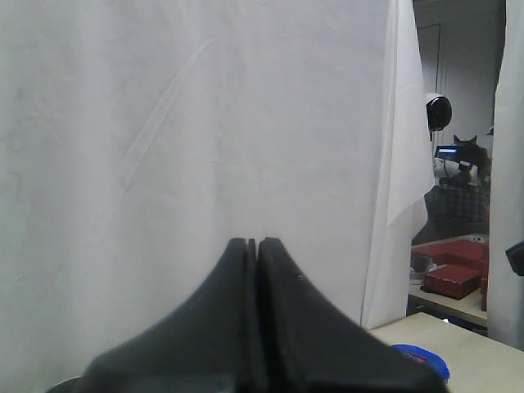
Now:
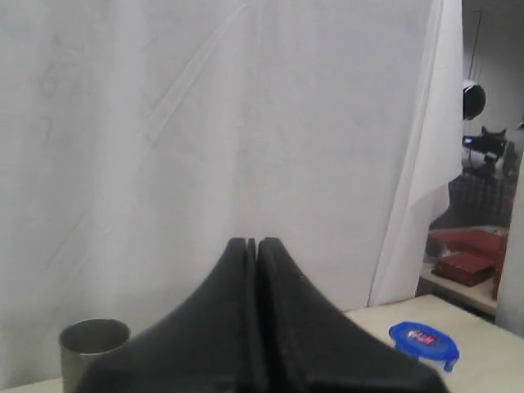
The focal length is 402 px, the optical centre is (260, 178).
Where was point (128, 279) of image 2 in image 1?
[111, 328]
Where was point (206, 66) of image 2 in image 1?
[175, 107]
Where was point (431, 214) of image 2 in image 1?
[411, 229]
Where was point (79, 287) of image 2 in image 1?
[60, 342]
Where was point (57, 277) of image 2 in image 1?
[37, 334]
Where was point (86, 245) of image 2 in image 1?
[64, 297]
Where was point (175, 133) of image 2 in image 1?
[149, 175]
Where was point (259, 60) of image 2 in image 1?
[228, 96]
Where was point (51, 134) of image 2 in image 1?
[21, 188]
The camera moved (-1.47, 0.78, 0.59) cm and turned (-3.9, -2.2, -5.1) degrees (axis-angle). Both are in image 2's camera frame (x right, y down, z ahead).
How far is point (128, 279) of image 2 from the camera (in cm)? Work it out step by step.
Same point in image 1: (111, 328)
Lens distortion: small
With the camera's turn undone = (111, 328) rotated by (3.9, 2.2, 5.1) degrees = (120, 283)
Shift in x = 120 - 128 = -8 px, too small to triangulate
Depth by eye ~ 70.4 cm
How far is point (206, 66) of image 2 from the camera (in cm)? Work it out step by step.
Same point in image 1: (175, 107)
Lens distortion: small
With the camera's turn undone = (175, 107) rotated by (3.9, 2.2, 5.1) degrees = (198, 72)
Shift in x = 198 - 206 = -8 px, too small to triangulate
Depth by eye ~ 67.9 cm
